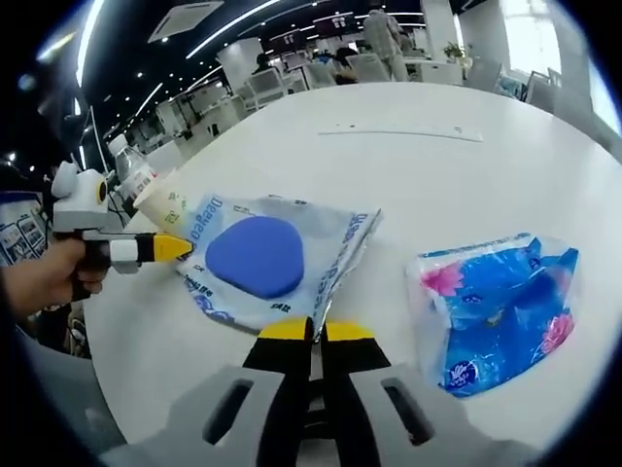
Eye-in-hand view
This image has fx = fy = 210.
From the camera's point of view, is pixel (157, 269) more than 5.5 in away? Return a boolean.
true
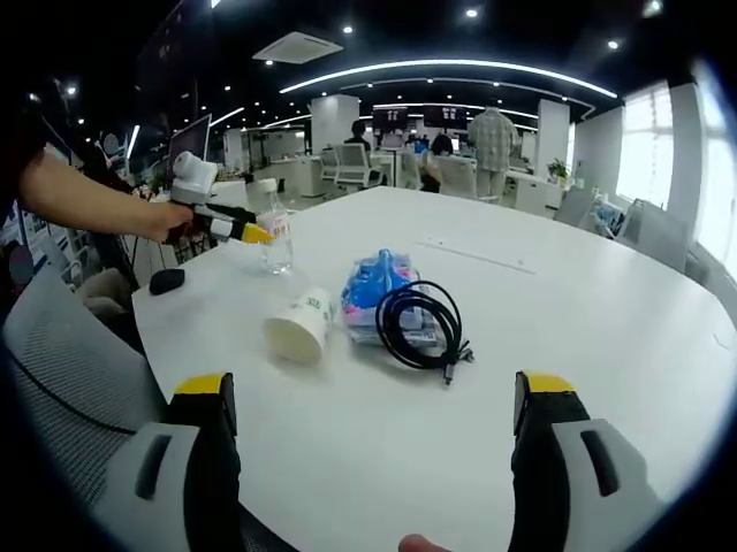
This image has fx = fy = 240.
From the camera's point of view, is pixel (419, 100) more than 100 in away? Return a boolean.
true
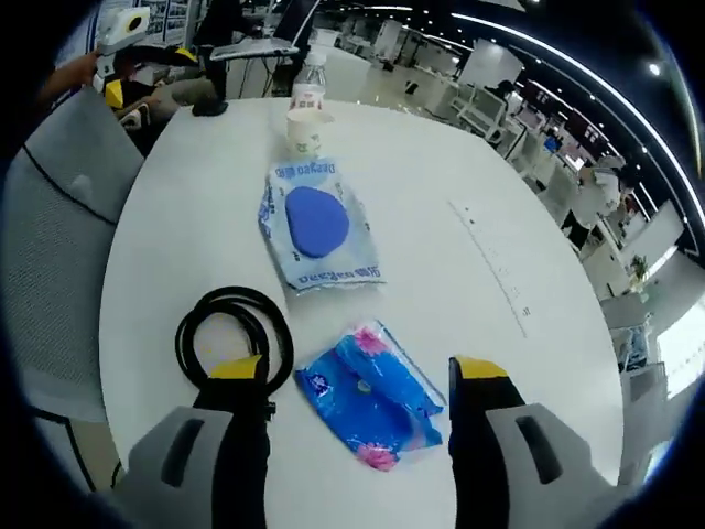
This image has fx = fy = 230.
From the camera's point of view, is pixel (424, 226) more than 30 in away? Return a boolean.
false
